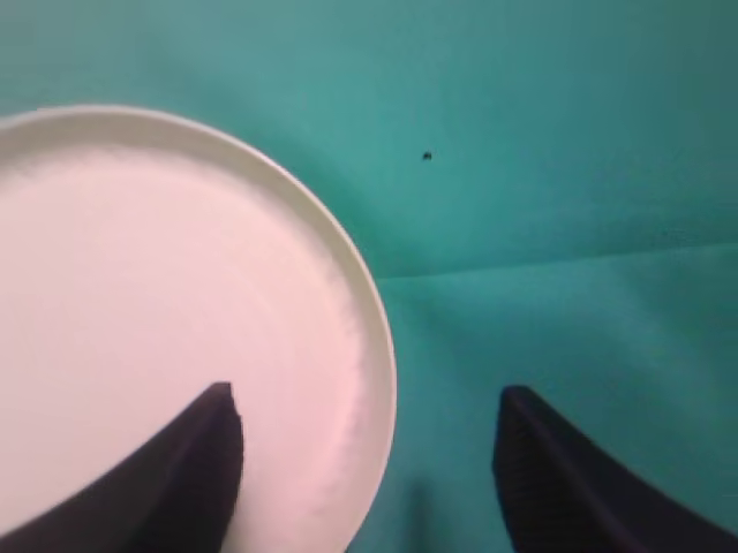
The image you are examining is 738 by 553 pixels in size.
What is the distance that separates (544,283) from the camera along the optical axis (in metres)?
0.247

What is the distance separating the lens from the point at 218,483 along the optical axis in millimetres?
100

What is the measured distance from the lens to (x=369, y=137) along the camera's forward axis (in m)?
0.236

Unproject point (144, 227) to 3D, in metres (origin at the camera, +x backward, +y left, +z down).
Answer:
(-0.227, 0.090, -0.011)

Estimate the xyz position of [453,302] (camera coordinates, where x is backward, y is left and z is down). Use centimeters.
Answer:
(-24.4, -3.5, 2.0)

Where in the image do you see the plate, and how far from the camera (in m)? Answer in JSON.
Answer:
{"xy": [160, 312], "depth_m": 0.230}

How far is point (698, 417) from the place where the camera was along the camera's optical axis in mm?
257

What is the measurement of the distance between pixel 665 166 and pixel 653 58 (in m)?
0.047

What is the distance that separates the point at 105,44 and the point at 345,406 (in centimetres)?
17.3

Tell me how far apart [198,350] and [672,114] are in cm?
22.5

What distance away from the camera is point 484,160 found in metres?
0.241

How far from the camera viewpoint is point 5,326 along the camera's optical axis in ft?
0.733

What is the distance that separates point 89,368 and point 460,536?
172 mm

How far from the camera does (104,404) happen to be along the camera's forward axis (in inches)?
9.07

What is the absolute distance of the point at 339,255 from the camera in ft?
0.737
